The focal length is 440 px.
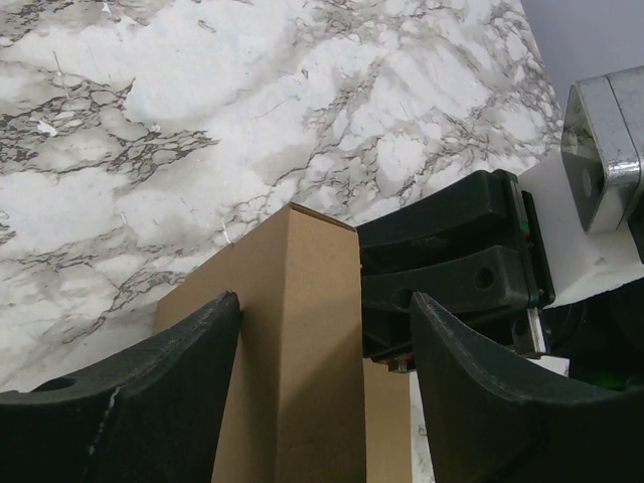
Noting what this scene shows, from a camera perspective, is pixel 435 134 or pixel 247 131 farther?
pixel 435 134

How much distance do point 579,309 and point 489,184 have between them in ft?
0.30

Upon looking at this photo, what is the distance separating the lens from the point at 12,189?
216 mm

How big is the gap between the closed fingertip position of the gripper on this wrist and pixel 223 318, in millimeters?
36

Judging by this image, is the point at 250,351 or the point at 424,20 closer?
the point at 250,351

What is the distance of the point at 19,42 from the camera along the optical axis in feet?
0.76

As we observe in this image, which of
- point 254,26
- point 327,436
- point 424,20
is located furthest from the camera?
point 424,20

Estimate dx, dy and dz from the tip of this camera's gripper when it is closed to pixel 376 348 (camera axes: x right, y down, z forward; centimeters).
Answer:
(2.6, 3.2, 6.3)

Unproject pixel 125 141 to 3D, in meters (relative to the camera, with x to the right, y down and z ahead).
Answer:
(-0.110, -0.056, 0.251)

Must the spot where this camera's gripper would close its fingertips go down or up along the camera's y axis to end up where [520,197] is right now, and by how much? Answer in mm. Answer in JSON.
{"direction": "up", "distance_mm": 39}

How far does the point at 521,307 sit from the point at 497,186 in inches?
1.91

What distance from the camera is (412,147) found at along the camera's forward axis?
39.9cm

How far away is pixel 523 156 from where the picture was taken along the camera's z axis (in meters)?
0.52

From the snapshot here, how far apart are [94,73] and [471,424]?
0.865 feet

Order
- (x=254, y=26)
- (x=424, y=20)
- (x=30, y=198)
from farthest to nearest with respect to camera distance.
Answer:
(x=424, y=20)
(x=254, y=26)
(x=30, y=198)

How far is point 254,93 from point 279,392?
0.24m

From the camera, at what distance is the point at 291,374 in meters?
0.13

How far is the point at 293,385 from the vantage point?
0.12 meters

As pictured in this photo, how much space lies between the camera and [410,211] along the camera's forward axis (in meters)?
0.19

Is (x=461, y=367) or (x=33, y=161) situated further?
(x=33, y=161)

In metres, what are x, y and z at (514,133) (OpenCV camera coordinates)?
(0.237, -0.133, 0.522)

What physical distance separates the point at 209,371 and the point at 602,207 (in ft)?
0.42

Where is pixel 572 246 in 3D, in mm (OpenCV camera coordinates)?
(92, 2, 155)

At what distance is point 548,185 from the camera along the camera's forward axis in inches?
6.68

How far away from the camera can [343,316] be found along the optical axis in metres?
0.14

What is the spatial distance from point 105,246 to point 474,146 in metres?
0.38

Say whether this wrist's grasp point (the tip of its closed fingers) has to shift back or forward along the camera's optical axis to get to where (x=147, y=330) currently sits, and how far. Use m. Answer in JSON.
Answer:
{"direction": "forward", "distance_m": 0.087}
